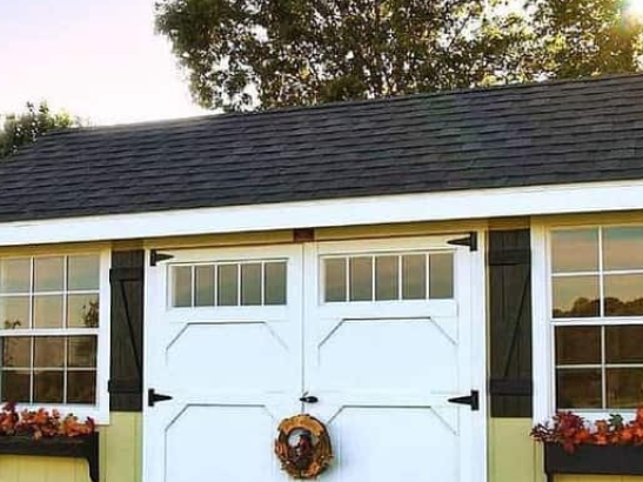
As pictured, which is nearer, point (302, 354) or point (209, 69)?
point (302, 354)

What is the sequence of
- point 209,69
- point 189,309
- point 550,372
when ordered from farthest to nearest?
point 209,69
point 189,309
point 550,372

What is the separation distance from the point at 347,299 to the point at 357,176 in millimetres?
659

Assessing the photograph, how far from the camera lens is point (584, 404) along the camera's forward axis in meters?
4.65

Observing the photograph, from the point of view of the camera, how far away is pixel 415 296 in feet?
16.5

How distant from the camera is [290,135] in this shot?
243 inches

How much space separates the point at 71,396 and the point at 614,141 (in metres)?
3.44

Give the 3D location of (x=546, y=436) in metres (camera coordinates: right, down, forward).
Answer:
(1.06, 0.93, 4.52)

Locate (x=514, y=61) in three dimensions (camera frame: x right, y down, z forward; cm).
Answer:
(302, -281, 1519)

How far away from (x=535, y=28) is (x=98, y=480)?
38.3ft

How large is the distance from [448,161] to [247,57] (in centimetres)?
1095

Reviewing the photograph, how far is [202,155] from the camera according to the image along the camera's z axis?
615cm

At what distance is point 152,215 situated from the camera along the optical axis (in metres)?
5.46

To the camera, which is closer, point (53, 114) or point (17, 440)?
point (17, 440)

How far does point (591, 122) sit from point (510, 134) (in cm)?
44

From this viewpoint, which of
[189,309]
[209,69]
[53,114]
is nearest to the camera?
[189,309]

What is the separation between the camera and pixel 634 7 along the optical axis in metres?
14.2

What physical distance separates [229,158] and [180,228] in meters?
0.79

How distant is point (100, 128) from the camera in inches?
284

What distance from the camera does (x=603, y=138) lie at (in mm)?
4989

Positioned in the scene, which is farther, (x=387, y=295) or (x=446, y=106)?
(x=446, y=106)

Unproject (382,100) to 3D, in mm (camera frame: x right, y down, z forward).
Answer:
(401, -914, 6358)

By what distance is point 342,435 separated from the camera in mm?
5102
